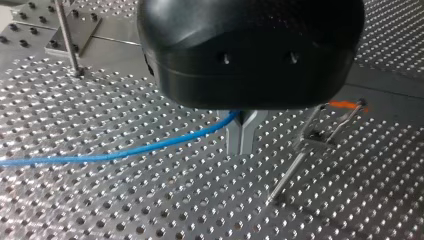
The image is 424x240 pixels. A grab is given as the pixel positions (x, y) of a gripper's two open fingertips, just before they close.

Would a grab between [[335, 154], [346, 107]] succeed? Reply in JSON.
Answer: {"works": true}

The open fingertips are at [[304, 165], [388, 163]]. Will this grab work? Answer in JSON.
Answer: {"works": false, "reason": "misses"}

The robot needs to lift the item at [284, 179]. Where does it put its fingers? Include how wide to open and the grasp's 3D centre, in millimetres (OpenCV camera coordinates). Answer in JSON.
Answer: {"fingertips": [[300, 112], [347, 143]], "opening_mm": 43, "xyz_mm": [89, 0, 249]}

